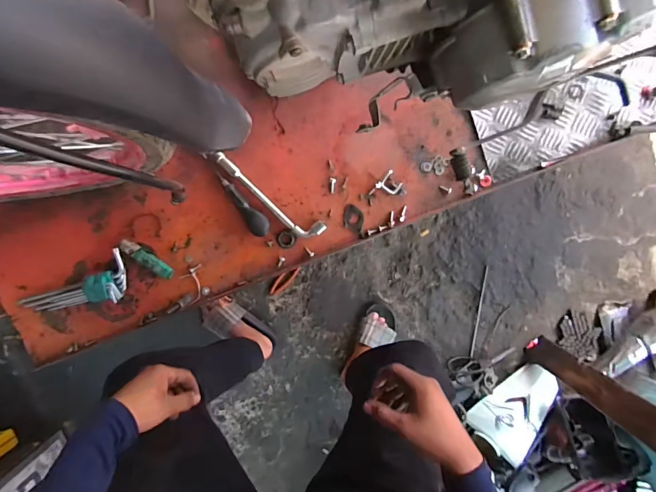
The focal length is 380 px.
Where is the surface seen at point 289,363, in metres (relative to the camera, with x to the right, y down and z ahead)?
(-0.116, 0.352, 1.146)

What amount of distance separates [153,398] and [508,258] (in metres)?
0.98

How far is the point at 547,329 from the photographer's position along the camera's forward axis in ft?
3.69

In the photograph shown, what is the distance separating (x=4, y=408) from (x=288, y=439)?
0.84 m

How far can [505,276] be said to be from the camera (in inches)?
43.76

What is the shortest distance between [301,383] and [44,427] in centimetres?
78.5

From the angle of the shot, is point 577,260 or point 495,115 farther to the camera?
point 577,260

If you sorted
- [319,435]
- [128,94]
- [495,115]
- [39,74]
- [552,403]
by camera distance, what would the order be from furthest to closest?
[319,435]
[552,403]
[495,115]
[128,94]
[39,74]

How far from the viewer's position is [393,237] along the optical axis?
1106 millimetres

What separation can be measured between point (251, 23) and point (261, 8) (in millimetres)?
13

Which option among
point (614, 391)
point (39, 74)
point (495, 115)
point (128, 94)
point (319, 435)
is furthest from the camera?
point (319, 435)

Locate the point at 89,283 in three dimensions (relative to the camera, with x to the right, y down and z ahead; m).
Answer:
(-0.411, 0.065, 0.657)

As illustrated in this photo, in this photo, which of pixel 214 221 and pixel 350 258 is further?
pixel 350 258

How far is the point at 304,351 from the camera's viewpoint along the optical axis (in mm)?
1143

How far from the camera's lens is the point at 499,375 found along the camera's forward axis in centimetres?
111.8

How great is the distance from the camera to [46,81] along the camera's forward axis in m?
0.24

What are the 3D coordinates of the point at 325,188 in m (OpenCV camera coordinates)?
(-0.005, -0.100, 0.663)

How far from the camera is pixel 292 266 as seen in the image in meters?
0.68

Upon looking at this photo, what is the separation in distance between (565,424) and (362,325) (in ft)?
1.92

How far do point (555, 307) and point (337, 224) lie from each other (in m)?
0.81

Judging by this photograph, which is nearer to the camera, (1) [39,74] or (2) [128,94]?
(1) [39,74]

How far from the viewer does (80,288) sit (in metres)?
0.68

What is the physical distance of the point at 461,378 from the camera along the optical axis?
107.7 cm
